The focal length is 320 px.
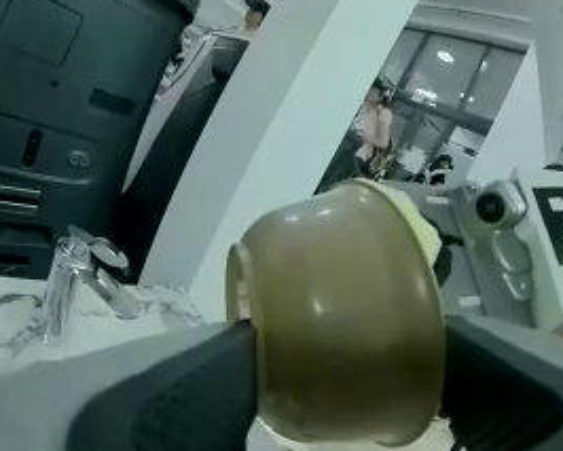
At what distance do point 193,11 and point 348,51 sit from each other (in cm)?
42.1

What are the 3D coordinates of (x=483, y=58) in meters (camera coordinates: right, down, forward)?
(3.594, -2.998, 4.496)

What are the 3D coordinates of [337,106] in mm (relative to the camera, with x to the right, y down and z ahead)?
(115, -254, 646)

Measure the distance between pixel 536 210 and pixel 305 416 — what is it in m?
0.154

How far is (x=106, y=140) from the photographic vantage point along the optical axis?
0.768m

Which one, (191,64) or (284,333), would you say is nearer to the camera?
(284,333)

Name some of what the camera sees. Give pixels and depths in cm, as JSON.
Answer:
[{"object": "bowl", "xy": [337, 314], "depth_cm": 8.3}]

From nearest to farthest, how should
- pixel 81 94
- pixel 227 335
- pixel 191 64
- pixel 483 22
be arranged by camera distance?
pixel 227 335 < pixel 81 94 < pixel 191 64 < pixel 483 22

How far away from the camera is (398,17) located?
59.5 centimetres

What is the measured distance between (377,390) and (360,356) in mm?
12

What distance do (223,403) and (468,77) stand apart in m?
6.324

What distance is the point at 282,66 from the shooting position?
1.944 feet

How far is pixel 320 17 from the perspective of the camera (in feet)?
1.767

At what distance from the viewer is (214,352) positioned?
2.83 inches

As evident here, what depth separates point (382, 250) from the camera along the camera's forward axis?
88 mm

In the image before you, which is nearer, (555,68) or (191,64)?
(191,64)

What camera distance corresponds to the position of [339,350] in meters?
0.083

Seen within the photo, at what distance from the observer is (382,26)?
1.921ft
